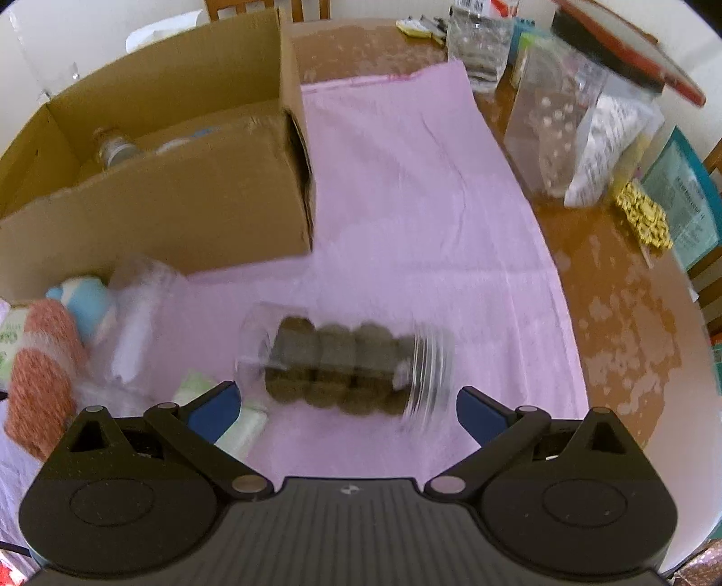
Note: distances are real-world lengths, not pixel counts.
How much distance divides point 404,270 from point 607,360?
15.1 cm

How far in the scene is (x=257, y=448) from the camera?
0.533ft

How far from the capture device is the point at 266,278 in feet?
0.670

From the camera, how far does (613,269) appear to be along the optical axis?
200 millimetres

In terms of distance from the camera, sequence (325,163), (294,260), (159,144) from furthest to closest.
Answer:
(159,144) → (325,163) → (294,260)

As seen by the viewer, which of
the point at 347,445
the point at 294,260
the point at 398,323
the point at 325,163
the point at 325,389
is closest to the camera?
the point at 325,389

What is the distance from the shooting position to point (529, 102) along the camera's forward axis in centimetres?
20.5

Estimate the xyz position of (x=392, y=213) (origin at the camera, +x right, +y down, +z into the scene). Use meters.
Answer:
(0.030, -0.066, 0.222)

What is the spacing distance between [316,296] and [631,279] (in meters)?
0.243

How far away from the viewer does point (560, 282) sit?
0.636 feet

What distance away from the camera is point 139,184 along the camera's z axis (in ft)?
0.407

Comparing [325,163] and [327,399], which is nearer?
[327,399]

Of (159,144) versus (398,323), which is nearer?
(398,323)

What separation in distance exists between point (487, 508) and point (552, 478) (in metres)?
0.017

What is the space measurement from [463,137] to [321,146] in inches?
4.98

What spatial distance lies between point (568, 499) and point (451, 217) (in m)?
0.203

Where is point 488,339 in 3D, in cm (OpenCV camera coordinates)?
(8.0, 1.7, 18.1)

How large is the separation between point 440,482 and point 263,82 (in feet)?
1.164

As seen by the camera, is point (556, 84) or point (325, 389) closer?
point (325, 389)

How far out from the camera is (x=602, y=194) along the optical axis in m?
0.209

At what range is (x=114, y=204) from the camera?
129mm

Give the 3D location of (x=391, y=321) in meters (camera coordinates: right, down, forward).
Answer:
(0.024, 0.007, 0.189)

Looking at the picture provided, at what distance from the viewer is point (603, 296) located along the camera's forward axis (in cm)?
19.1
